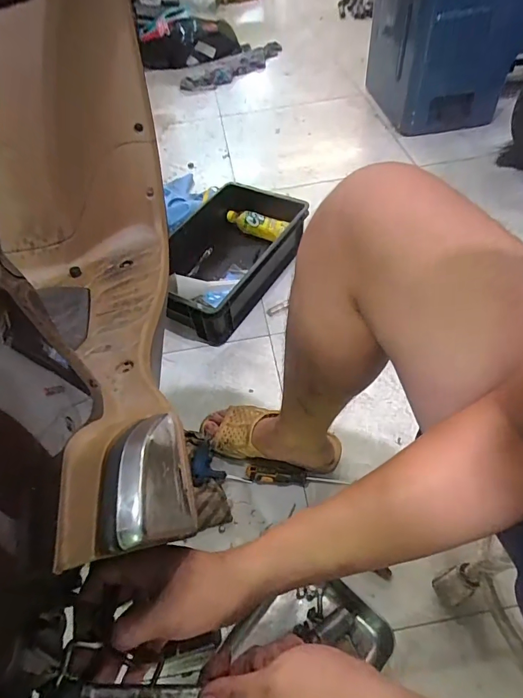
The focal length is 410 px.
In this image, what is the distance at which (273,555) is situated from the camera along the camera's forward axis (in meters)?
0.33

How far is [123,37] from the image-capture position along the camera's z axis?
23.93 inches

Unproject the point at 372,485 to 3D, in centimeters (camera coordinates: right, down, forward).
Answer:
(9.1, 11.3, 34.2)

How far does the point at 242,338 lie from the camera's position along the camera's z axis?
0.99 m

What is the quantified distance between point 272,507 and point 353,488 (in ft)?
1.40

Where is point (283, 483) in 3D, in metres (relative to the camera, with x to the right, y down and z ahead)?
(0.041, 0.243, 0.750)

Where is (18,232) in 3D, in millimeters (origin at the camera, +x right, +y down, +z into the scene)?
(-378, -180, 643)

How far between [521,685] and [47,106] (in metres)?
1.04

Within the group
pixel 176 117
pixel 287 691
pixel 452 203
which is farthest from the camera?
pixel 176 117

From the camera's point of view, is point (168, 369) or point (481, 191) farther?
point (481, 191)

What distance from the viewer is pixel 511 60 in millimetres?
1394

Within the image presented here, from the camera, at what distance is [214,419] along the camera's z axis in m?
0.81

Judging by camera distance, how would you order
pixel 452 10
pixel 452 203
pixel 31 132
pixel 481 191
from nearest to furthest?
pixel 452 203
pixel 31 132
pixel 452 10
pixel 481 191

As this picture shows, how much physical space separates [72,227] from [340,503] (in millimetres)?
587

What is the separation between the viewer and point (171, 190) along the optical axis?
54.52 inches

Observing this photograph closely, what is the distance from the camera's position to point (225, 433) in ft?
2.56

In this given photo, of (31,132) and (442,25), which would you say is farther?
(442,25)

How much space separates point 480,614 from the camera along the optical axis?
61.4 cm

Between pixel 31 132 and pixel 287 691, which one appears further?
pixel 31 132

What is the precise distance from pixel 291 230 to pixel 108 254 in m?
0.49

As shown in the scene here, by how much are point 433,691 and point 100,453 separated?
0.60 meters

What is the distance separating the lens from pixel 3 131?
58.1 centimetres

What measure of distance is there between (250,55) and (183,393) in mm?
2344
